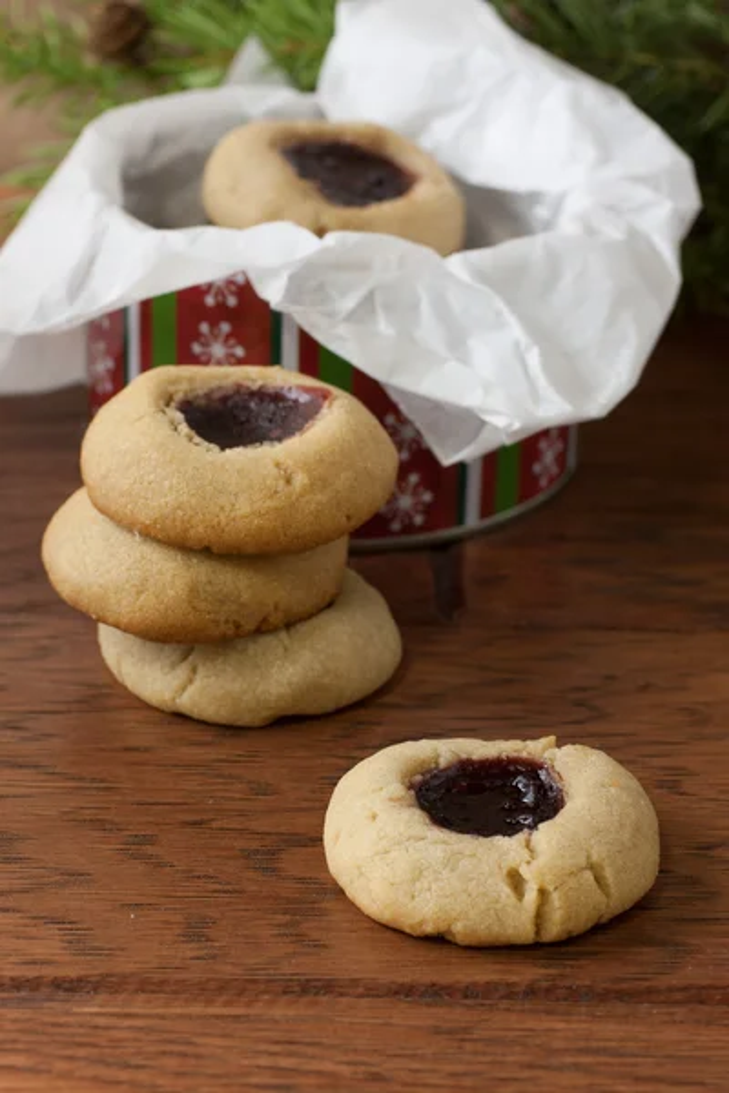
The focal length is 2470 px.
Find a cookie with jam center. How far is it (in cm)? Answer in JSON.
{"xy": [492, 840], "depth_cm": 40.9}
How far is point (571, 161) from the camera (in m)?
0.543
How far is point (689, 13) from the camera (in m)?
0.556
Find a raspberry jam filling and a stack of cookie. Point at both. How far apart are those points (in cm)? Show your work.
Raspberry jam filling: pixel (491, 795), depth ≈ 42.3 cm
Stack of cookie: pixel (228, 545), depth ≈ 44.3 cm
Gap across the image ≈ 6.3 cm
Depth gap = 44.3 − 42.3 = 2.0 cm
Distance = √(gap across the image² + depth gap²) = √(6.3² + 2.0²) = 6.6 cm
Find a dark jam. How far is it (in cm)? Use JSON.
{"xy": [250, 414], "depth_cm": 46.6}
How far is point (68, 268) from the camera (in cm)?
50.9
